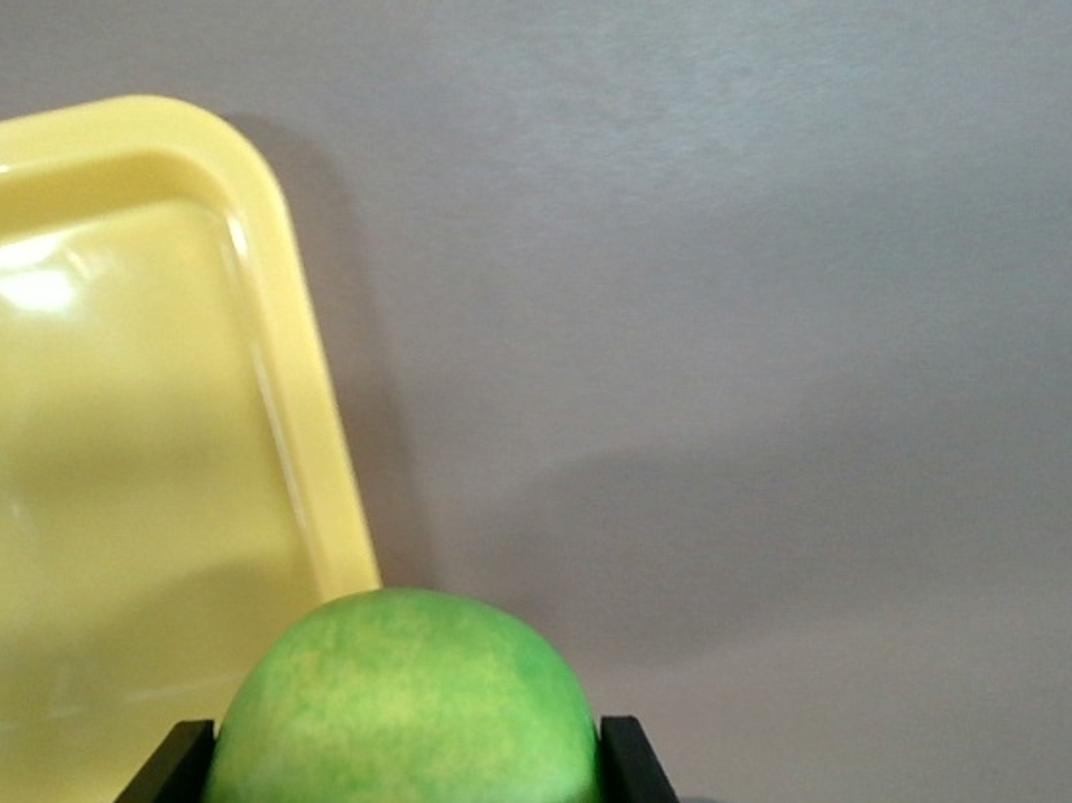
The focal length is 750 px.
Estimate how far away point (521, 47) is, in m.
0.226
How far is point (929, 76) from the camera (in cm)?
23.3
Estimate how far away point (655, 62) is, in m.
0.228
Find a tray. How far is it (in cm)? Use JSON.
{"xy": [64, 446], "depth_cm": 24.4}
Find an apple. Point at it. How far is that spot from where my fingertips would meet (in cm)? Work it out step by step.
Where the fingertips would meet: pixel (408, 740), depth ≈ 16.4 cm
Apple: pixel (403, 757), depth ≈ 11.4 cm
Ahead = object depth − fingertip depth = 11.4 − 16.4 = -5.0 cm
Right of the fingertips ≈ 0.3 cm
Down from the fingertips ≈ -1.6 cm
Straight-line distance = √(ahead² + right² + down²) = √((-5.0)² + 0.3² + (-1.6)²) = 5.3 cm
